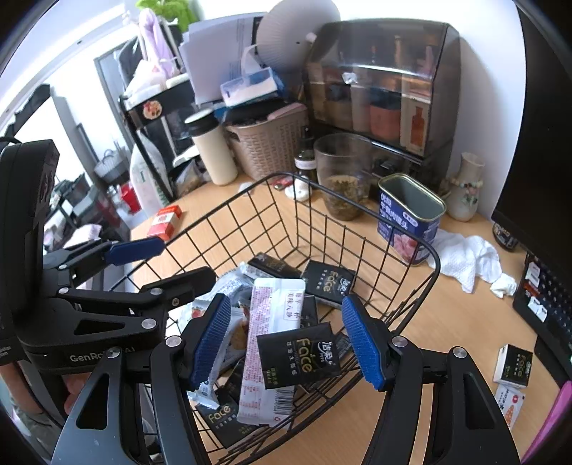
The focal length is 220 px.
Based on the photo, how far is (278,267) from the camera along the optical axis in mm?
260

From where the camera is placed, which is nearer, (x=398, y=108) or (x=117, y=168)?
(x=398, y=108)

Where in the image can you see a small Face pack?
(513,365)

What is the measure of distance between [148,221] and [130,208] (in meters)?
2.016

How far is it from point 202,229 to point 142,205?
256 millimetres

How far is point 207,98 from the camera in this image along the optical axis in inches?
13.66

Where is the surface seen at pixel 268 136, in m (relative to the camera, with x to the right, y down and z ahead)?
(-0.030, -0.188, 0.368)

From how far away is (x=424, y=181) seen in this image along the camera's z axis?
0.911 ft

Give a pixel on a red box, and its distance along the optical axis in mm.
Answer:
(166,221), 410 mm

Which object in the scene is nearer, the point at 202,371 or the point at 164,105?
the point at 202,371

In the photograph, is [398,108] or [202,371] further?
[398,108]

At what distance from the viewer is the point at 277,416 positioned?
14.7 cm

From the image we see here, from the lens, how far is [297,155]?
1.270ft

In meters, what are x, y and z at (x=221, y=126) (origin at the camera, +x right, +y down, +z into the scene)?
(-0.135, -0.242, 0.412)

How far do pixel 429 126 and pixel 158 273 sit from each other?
1.558ft

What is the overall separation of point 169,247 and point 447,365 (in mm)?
442

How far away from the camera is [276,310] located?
197mm

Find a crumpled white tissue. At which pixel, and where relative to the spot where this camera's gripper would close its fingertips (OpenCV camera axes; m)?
[464,257], offset (0.240, -0.013, 0.093)

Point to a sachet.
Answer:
(509, 404)

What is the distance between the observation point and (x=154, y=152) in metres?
0.476

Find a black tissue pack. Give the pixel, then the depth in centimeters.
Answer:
(300,357), 15.4 centimeters

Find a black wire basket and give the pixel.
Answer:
(434,257)

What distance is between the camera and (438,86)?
0.169 m
